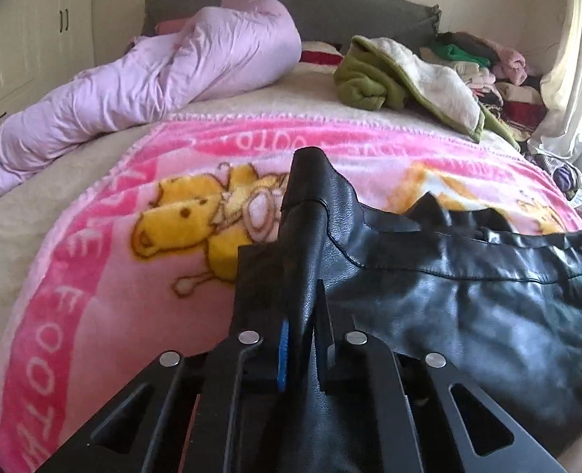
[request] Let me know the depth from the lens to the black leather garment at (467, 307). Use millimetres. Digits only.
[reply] 146
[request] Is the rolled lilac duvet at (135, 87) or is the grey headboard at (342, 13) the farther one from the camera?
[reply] grey headboard
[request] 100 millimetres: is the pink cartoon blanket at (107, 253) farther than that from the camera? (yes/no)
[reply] Yes.
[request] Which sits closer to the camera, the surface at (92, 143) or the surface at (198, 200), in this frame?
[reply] surface at (198, 200)
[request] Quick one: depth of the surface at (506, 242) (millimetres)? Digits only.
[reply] 211
